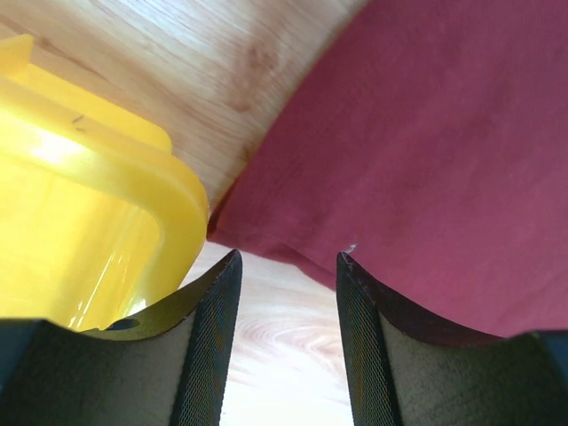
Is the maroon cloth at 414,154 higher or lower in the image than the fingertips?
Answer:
higher
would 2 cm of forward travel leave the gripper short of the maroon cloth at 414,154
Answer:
yes
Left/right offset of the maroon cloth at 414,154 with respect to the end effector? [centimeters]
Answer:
right: 5.7 cm
